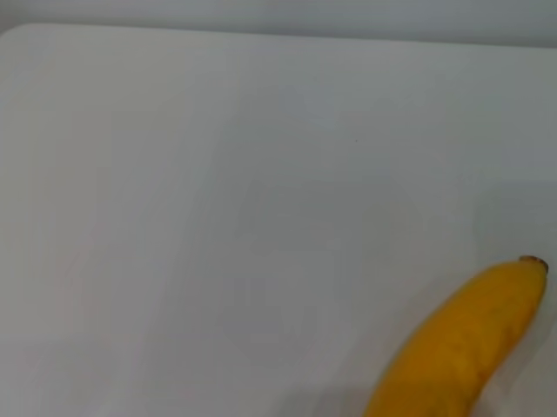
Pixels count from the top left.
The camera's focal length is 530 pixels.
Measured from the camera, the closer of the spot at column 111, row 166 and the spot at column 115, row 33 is the spot at column 111, row 166.
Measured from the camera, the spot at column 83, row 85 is 41.6cm away.
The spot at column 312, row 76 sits 41.3cm from the camera.
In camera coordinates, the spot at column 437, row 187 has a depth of 34.2cm.
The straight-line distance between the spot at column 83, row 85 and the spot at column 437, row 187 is 27.7cm.
